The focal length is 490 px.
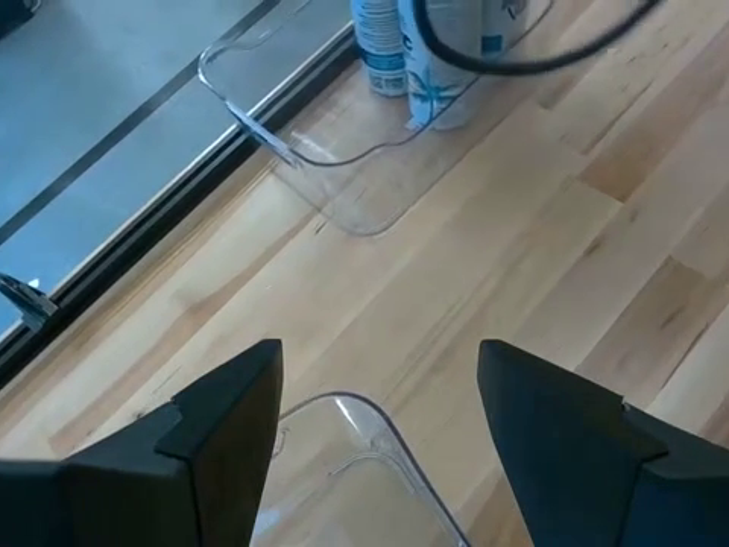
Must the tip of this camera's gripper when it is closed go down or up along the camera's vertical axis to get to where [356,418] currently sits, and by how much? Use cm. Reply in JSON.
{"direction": "down", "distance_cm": 7.8}

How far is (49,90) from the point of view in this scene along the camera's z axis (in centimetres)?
204.5

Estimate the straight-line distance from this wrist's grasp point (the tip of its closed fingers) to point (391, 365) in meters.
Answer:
0.24

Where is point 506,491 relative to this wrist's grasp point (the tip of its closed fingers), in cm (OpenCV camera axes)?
(7.9, 11.1, 18.6)

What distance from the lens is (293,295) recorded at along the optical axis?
378 millimetres

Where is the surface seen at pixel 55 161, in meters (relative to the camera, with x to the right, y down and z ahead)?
(-1.200, -0.434, 1.848)

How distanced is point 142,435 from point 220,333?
325 millimetres

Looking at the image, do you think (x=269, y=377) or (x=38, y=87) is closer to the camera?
(x=269, y=377)

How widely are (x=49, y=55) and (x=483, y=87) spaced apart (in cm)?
245.6

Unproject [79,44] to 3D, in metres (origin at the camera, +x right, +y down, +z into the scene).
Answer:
(-1.278, -1.025, 2.139)

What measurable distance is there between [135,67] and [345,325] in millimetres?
2088

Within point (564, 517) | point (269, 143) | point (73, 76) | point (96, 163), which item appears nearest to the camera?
point (564, 517)

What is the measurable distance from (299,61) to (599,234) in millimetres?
310

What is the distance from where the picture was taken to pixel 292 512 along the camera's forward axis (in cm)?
31.2

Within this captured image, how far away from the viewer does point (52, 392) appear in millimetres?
381

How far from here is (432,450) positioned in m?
0.31

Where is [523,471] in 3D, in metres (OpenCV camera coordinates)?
(0.028, 0.035, 0.088)

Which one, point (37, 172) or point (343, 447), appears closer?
point (343, 447)

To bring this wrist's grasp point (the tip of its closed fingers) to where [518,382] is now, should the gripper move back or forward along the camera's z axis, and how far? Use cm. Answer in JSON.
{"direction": "back", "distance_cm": 2.1}

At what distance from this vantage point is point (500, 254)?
36.2 cm

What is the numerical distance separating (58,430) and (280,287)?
7.99 inches

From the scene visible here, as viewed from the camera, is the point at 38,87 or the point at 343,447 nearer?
the point at 343,447

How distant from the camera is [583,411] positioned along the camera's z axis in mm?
72

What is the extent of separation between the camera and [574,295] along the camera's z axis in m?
0.34

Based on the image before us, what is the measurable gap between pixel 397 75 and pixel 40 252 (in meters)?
1.71

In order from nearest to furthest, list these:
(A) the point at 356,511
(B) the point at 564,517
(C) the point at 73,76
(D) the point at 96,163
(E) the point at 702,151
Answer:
(B) the point at 564,517, (A) the point at 356,511, (E) the point at 702,151, (D) the point at 96,163, (C) the point at 73,76

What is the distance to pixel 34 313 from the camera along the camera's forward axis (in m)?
0.38
